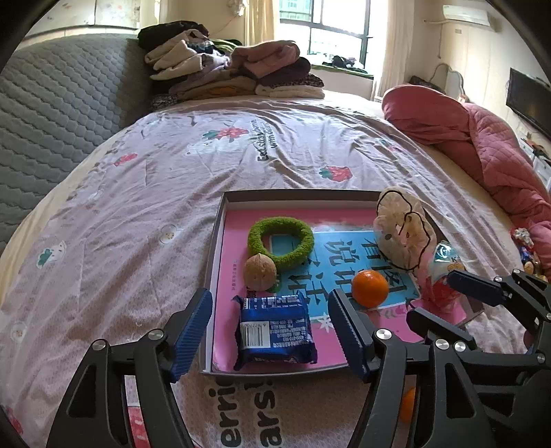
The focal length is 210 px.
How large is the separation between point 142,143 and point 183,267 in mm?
451

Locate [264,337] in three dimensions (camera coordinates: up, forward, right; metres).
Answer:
(-0.076, 0.147, -0.005)

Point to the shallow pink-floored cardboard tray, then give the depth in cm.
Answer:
[220, 221], 25.3 cm

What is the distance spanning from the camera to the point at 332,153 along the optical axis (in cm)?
43.7

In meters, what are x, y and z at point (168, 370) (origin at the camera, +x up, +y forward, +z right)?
(-0.050, 0.060, -0.038)

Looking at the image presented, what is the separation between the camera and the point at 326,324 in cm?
18.1

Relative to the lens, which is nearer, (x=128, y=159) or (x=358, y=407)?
(x=358, y=407)

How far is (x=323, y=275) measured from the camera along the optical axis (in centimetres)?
22.0

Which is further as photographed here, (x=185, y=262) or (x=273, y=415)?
(x=185, y=262)

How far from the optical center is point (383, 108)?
0.723 metres

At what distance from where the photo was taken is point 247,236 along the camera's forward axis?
0.260 m

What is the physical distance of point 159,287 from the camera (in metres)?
0.200

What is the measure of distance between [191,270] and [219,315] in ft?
0.206

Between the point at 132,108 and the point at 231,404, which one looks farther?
the point at 132,108

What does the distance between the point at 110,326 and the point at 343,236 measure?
11.72 inches

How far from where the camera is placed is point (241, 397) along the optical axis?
0.441 ft

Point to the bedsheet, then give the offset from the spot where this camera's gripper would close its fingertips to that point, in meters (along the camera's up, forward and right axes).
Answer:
(103, 241), offset (0.028, 0.105, -0.242)

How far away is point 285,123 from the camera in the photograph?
0.541 metres

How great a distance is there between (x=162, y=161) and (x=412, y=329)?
18.93 inches

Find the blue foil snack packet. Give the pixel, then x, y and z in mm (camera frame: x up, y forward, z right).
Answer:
(275,333), at (-74, 150, 3)
